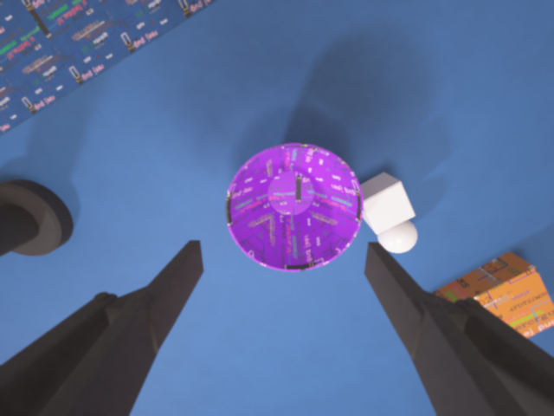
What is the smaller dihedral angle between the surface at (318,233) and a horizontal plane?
Roughly 59°
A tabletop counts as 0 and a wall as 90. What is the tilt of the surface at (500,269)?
Roughly 90°
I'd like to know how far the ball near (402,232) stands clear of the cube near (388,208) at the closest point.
Roughly 0.005 metres
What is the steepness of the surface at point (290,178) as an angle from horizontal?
Roughly 0°
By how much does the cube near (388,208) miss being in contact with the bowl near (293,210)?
Roughly 0.013 metres
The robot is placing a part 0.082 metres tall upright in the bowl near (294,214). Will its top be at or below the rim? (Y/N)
N
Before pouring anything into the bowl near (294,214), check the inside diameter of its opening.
Roughly 0.119 metres
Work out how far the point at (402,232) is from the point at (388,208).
Roughly 0.036 metres
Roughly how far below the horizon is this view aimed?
Roughly 69°
